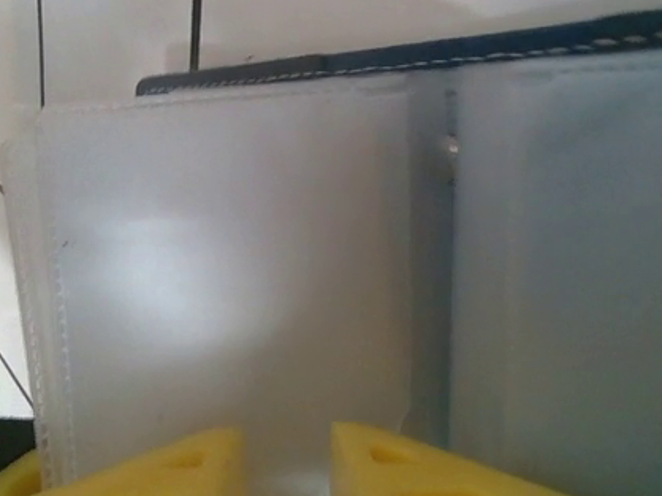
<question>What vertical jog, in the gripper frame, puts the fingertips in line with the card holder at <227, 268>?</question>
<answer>up 2.5 cm</answer>
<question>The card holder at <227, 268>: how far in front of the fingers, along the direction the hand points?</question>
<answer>~1.2 cm</answer>
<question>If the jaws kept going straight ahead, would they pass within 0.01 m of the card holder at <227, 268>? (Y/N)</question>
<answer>N</answer>
